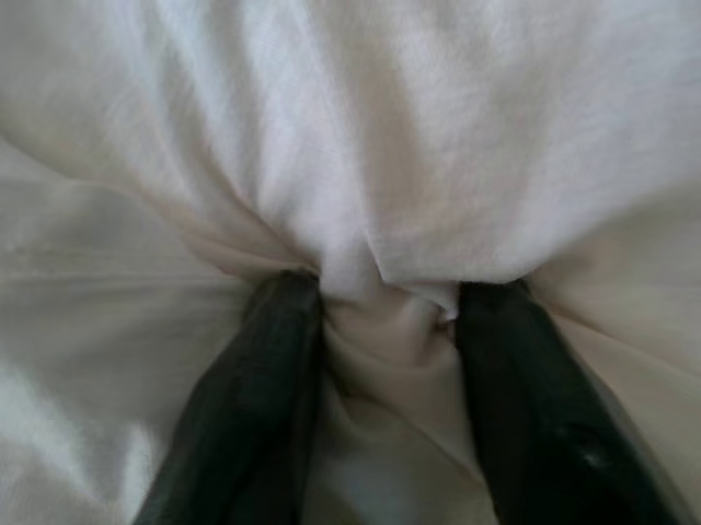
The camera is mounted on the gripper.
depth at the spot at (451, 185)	7.0 cm
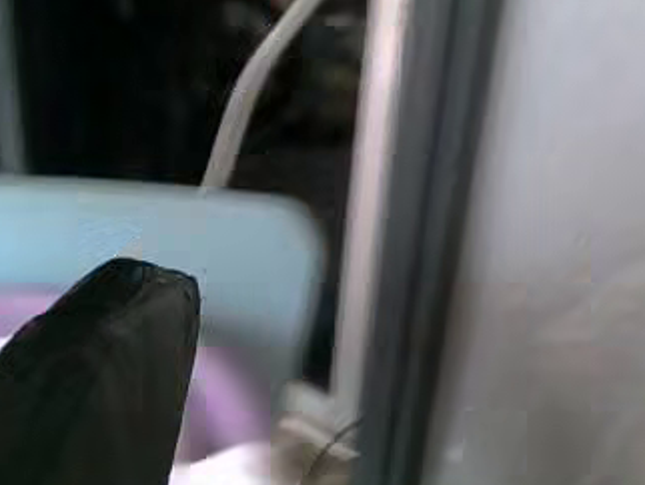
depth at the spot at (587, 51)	70.0 cm
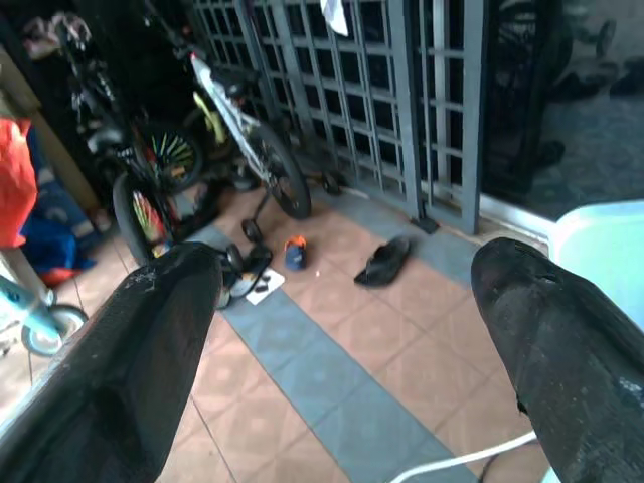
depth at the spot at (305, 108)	150.4 cm
